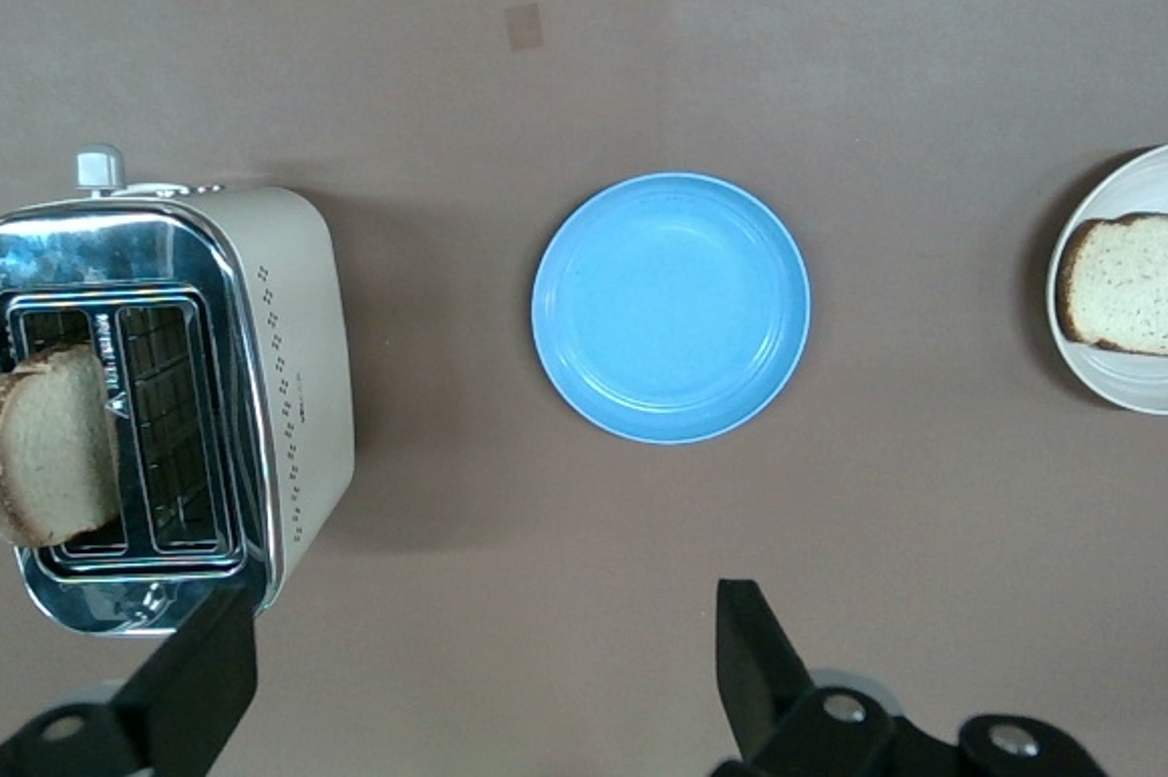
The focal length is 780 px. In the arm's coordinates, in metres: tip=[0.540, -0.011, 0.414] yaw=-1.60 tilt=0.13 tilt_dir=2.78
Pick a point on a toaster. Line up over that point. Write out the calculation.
Toaster: pixel (200, 292)
Going straight down, the gripper lands at: (549, 271)
Offset right in the image ≈ -0.175 m
Offset up in the image ≈ 0.020 m, after correcting for the viewing angle (in raw pixels, the point is below the landing spot)
Image right, in the arm's axes = (cos(yaw), sin(yaw)) = (cos(-1.60), sin(-1.60)) = (-0.029, -1.000)
Image up, in the arm's axes = (-sin(yaw), cos(yaw)) = (1.000, -0.029)
Move = offset right · image right + offset up · image up = -0.175 · (-0.029, -1.000) + 0.020 · (1.000, -0.029) = (0.025, 0.174) m
Goal = tip + move = (0.540, -0.011) + (0.025, 0.174) = (0.565, 0.163) m
Length of the move = √(0.025² + 0.174²) = 0.176 m
Lined up before moving (within 0.02 m)? 0.176 ≥ 0.02, so no
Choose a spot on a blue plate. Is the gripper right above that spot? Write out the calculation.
Blue plate: pixel (669, 284)
Going straight down, the gripper lands at: (549, 271)
Offset right in the image ≈ 0.087 m
Offset up in the image ≈ -0.013 m
Image right, in the arm's axes = (cos(yaw), sin(yaw)) = (cos(-1.60), sin(-1.60)) = (-0.029, -1.000)
Image up, in the arm's axes = (-sin(yaw), cos(yaw)) = (1.000, -0.029)
Move = offset right · image right + offset up · image up = 0.087 · (-0.029, -1.000) + (-0.013) · (1.000, -0.029) = (-0.016, -0.087) m
Goal = tip + move = (0.540, -0.011) + (-0.016, -0.087) = (0.524, -0.098) m
Length of the move = √((-0.016)² + (-0.087)²) = 0.088 m
Lined up (within 0.02 m)? 0.088 ≥ 0.02, so no
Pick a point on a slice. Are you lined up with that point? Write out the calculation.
Slice: pixel (39, 425)
Going straight down, the gripper lands at: (549, 271)
Offset right in the image ≈ -0.254 m
Offset up in the image ≈ -0.043 m
Image right, in the arm's axes = (cos(yaw), sin(yaw)) = (cos(-1.60), sin(-1.60)) = (-0.029, -1.000)
Image up, in the arm's axes = (-sin(yaw), cos(yaw)) = (1.000, -0.029)
Move = offset right · image right + offset up · image up = -0.254 · (-0.029, -1.000) + (-0.043) · (1.000, -0.029) = (-0.036, 0.255) m
Goal = tip + move = (0.540, -0.011) + (-0.036, 0.255) = (0.504, 0.244) m
Length of the move = √((-0.036)² + 0.255²) = 0.258 m
Lined up (within 0.02 m)? 0.258 ≥ 0.02, so no
